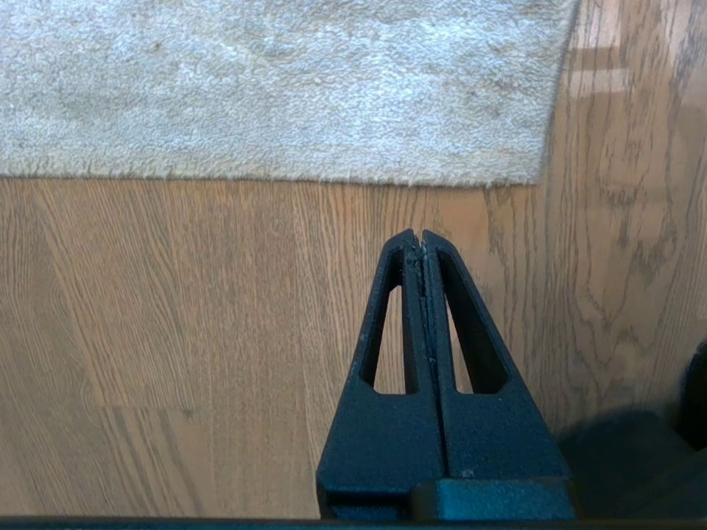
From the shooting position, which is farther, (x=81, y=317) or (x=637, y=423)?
(x=81, y=317)

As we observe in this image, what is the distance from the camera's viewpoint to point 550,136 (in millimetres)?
427

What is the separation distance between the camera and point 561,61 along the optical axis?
0.395 meters

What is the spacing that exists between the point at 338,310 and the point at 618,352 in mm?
313

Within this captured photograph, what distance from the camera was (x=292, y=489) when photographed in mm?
625

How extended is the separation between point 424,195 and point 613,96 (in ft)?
0.613

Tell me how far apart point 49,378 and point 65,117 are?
323mm

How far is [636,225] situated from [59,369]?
2.172 ft

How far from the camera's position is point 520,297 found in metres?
0.493

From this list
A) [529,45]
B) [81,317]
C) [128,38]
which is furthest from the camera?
[81,317]

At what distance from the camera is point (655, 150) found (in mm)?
423

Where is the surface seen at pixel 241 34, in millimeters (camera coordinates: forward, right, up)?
(407, -93, 193)

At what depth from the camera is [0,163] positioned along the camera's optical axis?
0.474 metres

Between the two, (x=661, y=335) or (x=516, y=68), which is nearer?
(x=516, y=68)

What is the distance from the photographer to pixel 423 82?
0.400 meters

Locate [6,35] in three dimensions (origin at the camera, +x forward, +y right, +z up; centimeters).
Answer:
(42.4, -29.7, 19.7)

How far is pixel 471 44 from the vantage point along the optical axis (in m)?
0.387

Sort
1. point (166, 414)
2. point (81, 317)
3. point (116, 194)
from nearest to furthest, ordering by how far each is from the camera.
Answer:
point (116, 194), point (81, 317), point (166, 414)

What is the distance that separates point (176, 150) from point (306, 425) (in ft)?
1.137

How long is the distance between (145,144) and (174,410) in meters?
0.323

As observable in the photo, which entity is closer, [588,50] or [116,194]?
[588,50]

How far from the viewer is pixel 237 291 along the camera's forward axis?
1.692ft

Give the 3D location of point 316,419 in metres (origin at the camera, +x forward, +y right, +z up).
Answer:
(0.576, -0.045, -0.189)
